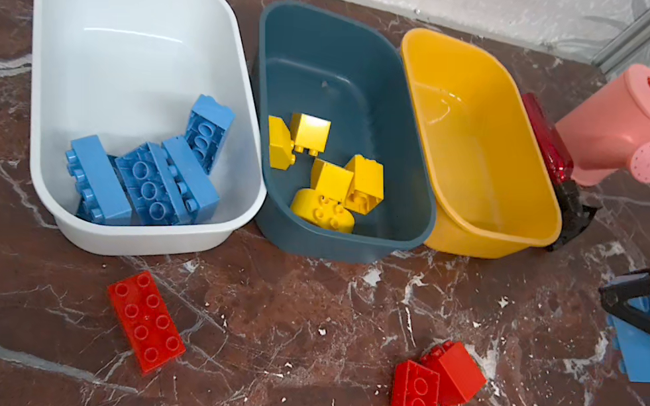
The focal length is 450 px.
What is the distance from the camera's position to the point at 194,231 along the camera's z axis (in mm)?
297

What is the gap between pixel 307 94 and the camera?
49.6 cm

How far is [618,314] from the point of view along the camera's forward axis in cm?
32.1

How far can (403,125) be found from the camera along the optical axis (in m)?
0.464

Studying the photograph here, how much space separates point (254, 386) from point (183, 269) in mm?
103

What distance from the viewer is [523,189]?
0.525 metres

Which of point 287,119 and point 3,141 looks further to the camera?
point 287,119

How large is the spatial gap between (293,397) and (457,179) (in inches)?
12.41

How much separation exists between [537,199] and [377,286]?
209mm

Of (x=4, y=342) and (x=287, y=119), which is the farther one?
(x=287, y=119)

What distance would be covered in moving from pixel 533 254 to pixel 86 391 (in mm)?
483

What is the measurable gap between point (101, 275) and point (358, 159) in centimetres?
25.1

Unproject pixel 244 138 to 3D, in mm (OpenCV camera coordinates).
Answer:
(-69, -50, 372)

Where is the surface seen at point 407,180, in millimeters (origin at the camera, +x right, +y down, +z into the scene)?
(75, -19, 443)

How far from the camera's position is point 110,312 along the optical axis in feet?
1.008

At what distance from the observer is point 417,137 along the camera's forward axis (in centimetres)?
44.4

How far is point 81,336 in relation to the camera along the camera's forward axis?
0.291 m

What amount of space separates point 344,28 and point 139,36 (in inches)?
8.22

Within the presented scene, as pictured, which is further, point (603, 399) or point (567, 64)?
point (567, 64)

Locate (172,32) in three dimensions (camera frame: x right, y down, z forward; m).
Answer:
(-0.152, -0.156, 0.436)

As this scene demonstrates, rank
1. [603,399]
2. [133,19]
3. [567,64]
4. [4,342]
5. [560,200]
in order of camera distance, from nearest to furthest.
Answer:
[4,342]
[133,19]
[603,399]
[560,200]
[567,64]

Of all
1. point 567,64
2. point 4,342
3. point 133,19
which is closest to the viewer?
point 4,342

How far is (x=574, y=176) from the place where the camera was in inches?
25.25
